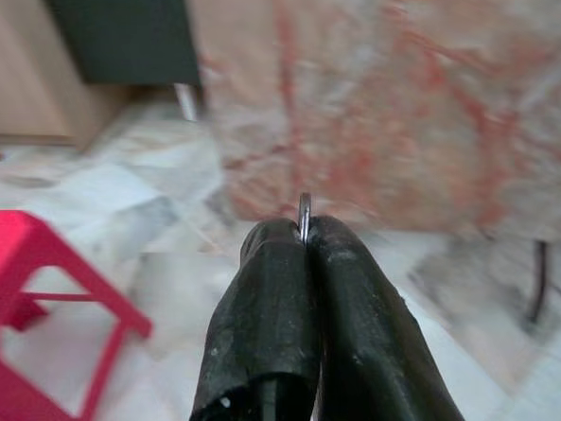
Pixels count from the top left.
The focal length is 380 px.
| point <288, 18> camera range | 52.9 centimeters. |
| red stool (x, y) | <26, 269> |
| blurred orange-veined marble board (x, y) | <424, 108> |
